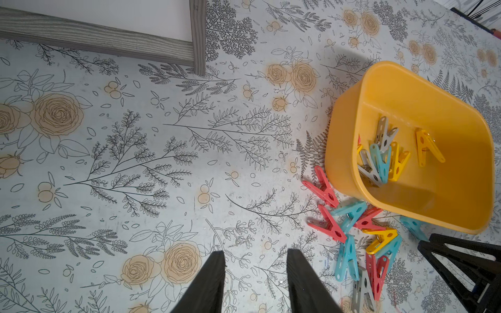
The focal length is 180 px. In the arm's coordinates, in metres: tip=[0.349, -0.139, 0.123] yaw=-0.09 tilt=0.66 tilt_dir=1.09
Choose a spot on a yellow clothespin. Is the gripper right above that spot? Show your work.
Yellow clothespin: pixel (427, 145)
Where the gripper would land: (224, 217)
Offset right in the picture ≈ 0.332 m
Offset up in the picture ≈ 0.093 m
Picture right, in the arm's axes = (cos(yaw), sin(yaw)) = (cos(-0.09), sin(-0.09)) = (0.996, -0.090)
Picture up, in the arm's axes = (-sin(yaw), cos(yaw)) = (0.090, 0.996)
Move = offset right × picture right + offset up × picture up = 0.332 × (0.996, -0.090) + 0.093 × (0.090, 0.996) = (0.339, 0.063) m
Goal = tip + move = (0.349, -0.139) + (0.339, 0.063) = (0.688, -0.076) m
Length of the move = √(0.339² + 0.063²) = 0.345 m
Lined up (within 0.02 m)? 0.345 ≥ 0.02, so no
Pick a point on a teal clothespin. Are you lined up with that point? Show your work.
Teal clothespin: pixel (347, 257)
Where the gripper would land: (224, 217)
Offset right in the picture ≈ 0.158 m
Offset up in the picture ≈ -0.053 m
Picture right, in the arm's axes = (cos(yaw), sin(yaw)) = (cos(-0.09), sin(-0.09)) = (0.996, -0.090)
Picture up, in the arm's axes = (-sin(yaw), cos(yaw)) = (0.090, 0.996)
Move = offset right × picture right + offset up × picture up = 0.158 × (0.996, -0.090) + (-0.053) × (0.090, 0.996) = (0.153, -0.067) m
Goal = tip + move = (0.349, -0.139) + (0.153, -0.067) = (0.502, -0.206) m
Length of the move = √(0.153² + (-0.067)²) = 0.167 m
Lined up (within 0.02 m)? 0.167 ≥ 0.02, so no
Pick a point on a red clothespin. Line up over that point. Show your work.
Red clothespin: pixel (324, 192)
Where the gripper would land: (224, 217)
Offset right in the picture ≈ 0.125 m
Offset up in the picture ≈ 0.024 m
Picture right, in the arm's axes = (cos(yaw), sin(yaw)) = (cos(-0.09), sin(-0.09)) = (0.996, -0.090)
Picture up, in the arm's axes = (-sin(yaw), cos(yaw)) = (0.090, 0.996)
Move = offset right × picture right + offset up × picture up = 0.125 × (0.996, -0.090) + 0.024 × (0.090, 0.996) = (0.127, 0.013) m
Goal = tip + move = (0.349, -0.139) + (0.127, 0.013) = (0.476, -0.126) m
Length of the move = √(0.127² + 0.013²) = 0.128 m
Lined up already (within 0.02 m)? 0.128 ≥ 0.02, so no
